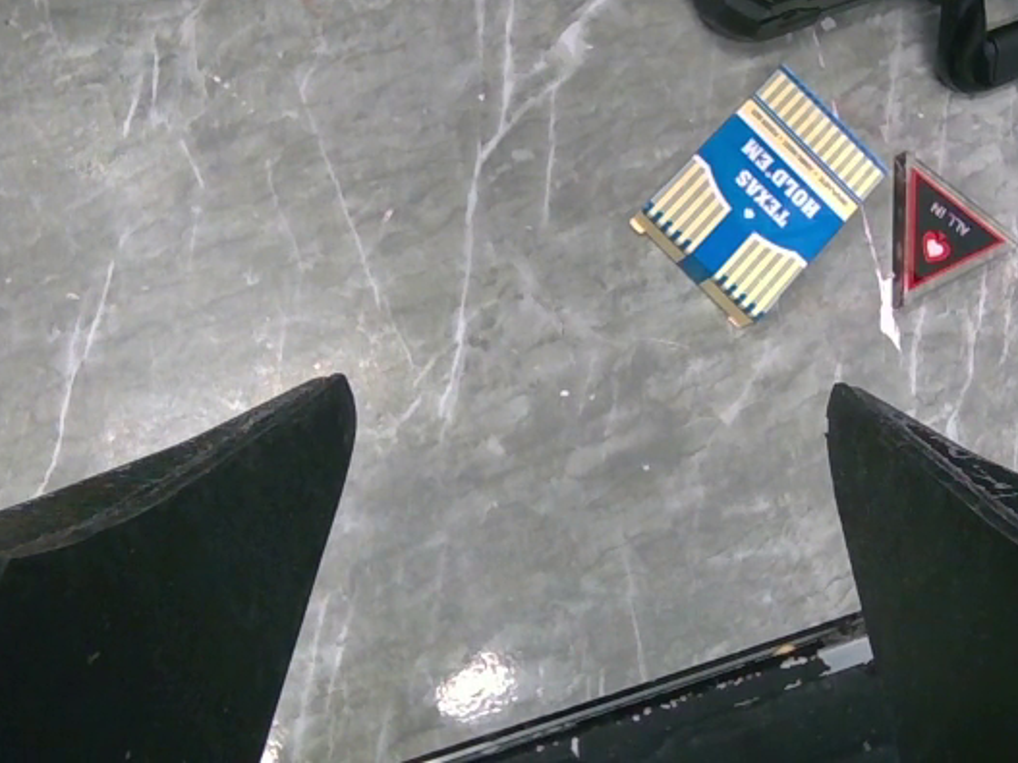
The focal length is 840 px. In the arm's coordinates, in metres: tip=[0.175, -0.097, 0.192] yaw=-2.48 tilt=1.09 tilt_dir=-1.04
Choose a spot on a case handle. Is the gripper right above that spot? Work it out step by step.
Case handle: at (988, 58)
Spot straight below the gripper: (490, 430)
Offset right in the image ≈ 0.215 m
Offset up in the image ≈ 0.171 m
Image right, in the arm's axes = (cos(yaw), sin(yaw)) = (cos(-2.48), sin(-2.48)) = (-0.789, -0.614)
Image up, in the arm's axes = (-sin(yaw), cos(yaw)) = (0.614, -0.789)
Move = offset right * image right + offset up * image up = 0.215 * (-0.789, -0.614) + 0.171 * (0.614, -0.789) = (-0.065, -0.267) m
New position = tip + move = (0.175, -0.097) + (-0.065, -0.267) = (0.110, -0.364) m
Distance to move = sqrt((-0.065)^2 + (-0.267)^2) = 0.275 m
Lined up (within 0.02 m)? 0.275 >= 0.02, so no
